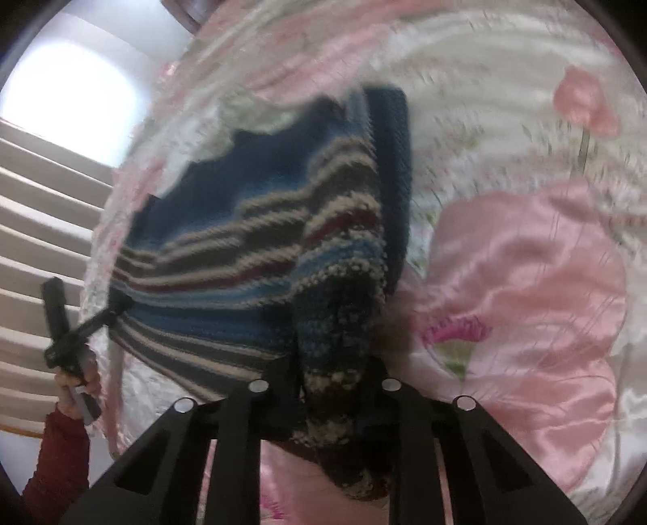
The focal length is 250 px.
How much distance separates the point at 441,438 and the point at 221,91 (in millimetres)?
574

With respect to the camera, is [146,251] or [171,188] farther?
[171,188]

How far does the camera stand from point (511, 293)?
0.090 meters

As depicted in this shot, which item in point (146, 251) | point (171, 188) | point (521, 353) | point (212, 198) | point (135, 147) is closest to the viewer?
point (521, 353)

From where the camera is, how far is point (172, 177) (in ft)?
1.174

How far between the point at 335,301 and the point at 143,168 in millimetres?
667

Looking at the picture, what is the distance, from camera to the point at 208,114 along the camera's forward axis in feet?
1.051

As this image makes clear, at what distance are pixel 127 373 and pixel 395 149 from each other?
45.7 centimetres

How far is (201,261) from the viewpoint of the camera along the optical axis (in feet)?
0.636

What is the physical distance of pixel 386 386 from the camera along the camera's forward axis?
0.253 feet

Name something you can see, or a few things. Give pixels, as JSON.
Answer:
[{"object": "red sleeve", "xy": [60, 465]}]

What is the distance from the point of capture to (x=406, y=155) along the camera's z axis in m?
0.136

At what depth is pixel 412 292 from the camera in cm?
12.5

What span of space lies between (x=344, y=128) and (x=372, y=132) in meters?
0.020

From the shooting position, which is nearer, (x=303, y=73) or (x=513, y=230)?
(x=513, y=230)

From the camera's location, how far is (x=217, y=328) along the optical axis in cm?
17.4

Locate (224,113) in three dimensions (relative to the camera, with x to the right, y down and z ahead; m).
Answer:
(-0.156, -0.255, 0.308)

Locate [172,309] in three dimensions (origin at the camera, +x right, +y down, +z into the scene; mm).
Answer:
(-149, 35, 211)
